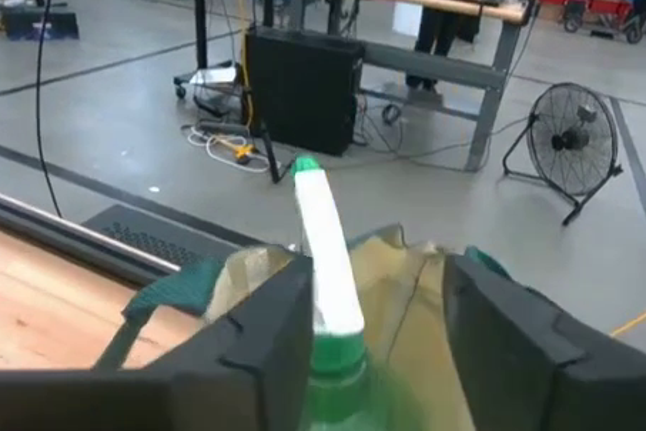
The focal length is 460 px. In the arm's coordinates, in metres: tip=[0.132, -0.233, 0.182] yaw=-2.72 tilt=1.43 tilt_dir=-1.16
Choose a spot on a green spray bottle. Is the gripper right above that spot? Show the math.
Green spray bottle: at (328, 279)
Where the gripper would land: below the picture
Error right in the picture ≈ -0.009 m
Error up in the picture ≈ 0.051 m
Picture right, in the arm's axes = (cos(yaw), sin(yaw)) = (cos(-2.72), sin(-2.72)) = (-0.912, -0.409)
Picture up, in the arm's axes = (-sin(yaw), cos(yaw)) = (0.409, -0.912)
Move = error right * picture right + error up * picture up = -0.009 * (-0.912, -0.409) + 0.051 * (0.409, -0.912) = (0.029, -0.043) m
Target = tip + move = (0.132, -0.233) + (0.029, -0.043) = (0.161, -0.276) m
Distance to move = sqrt(0.029^2 + (-0.043)^2) = 0.052 m
Lined up (within 0.02 m)? 0.052 >= 0.02, so no
